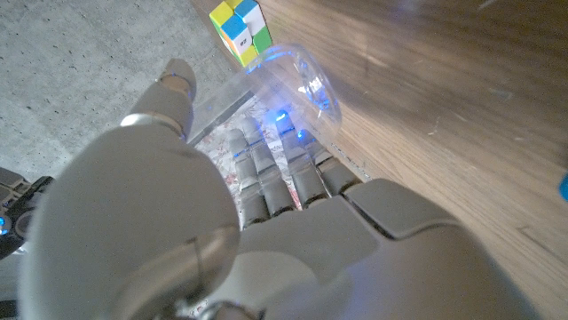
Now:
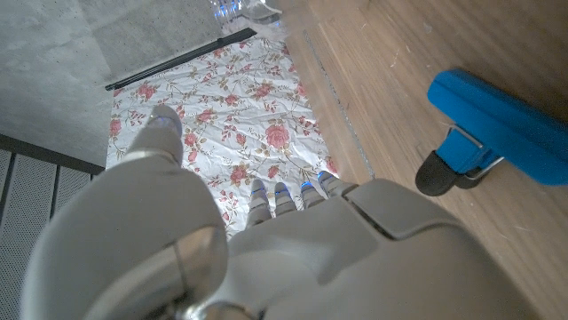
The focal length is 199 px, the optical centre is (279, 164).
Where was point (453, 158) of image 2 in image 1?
out of view
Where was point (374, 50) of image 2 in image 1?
[390, 116]
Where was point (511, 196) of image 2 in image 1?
out of view
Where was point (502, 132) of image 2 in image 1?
out of view
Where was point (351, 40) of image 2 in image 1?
[349, 106]
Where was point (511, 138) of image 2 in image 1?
out of view
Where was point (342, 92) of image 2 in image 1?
[350, 150]
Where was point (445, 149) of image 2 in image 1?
out of view
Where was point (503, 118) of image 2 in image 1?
out of view
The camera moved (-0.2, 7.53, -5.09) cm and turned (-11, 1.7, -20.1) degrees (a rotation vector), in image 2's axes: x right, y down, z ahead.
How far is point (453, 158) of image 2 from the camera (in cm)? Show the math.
In image 1: out of view, so can't triangulate
Depth by eye ≈ 11.9 cm
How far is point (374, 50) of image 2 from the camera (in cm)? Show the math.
In image 1: (390, 116)
Lens distortion: small, but non-square pixels can throw off triangulation
Depth by eye ≈ 20.5 cm
